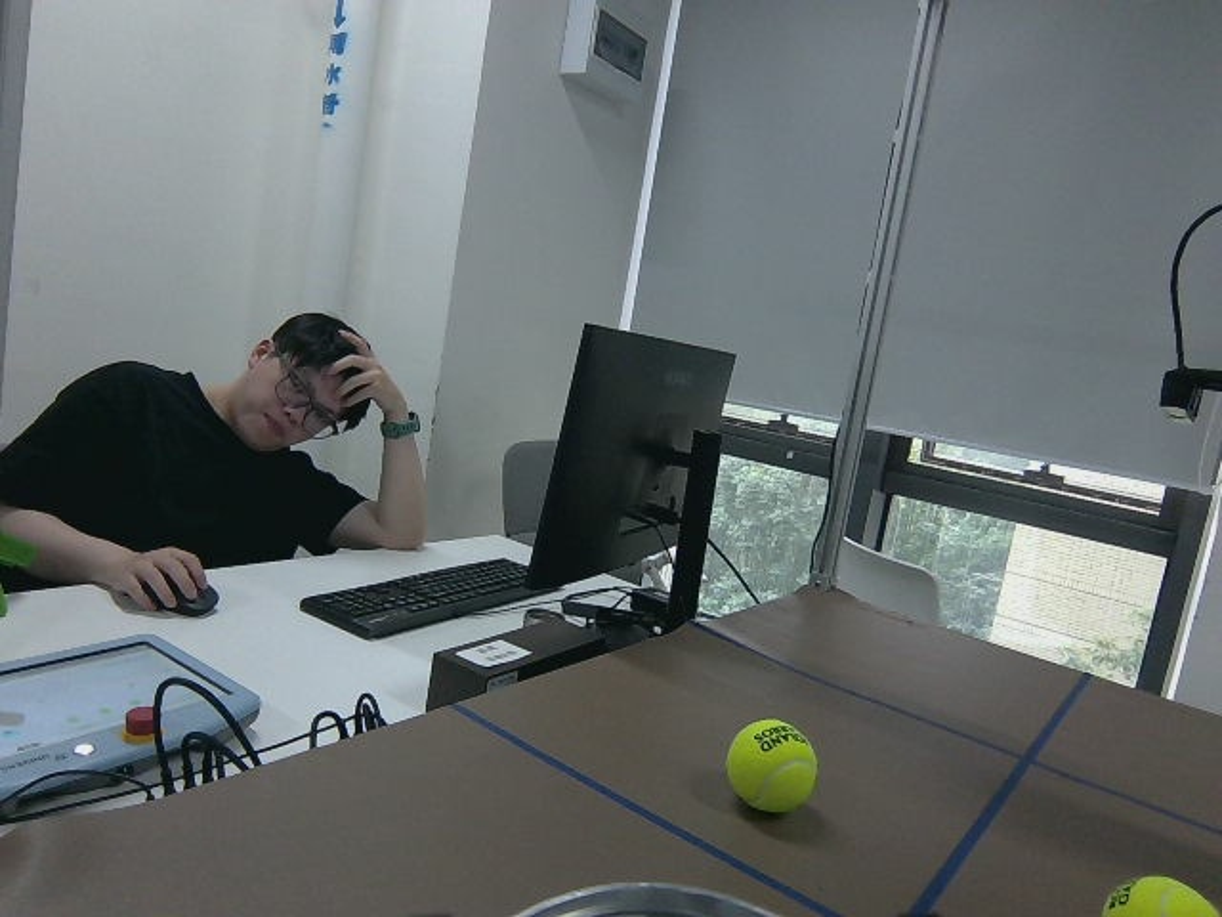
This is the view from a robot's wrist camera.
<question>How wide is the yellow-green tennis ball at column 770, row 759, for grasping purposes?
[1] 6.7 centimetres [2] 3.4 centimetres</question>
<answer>1</answer>
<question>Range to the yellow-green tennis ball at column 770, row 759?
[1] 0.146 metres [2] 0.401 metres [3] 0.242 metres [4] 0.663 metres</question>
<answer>4</answer>
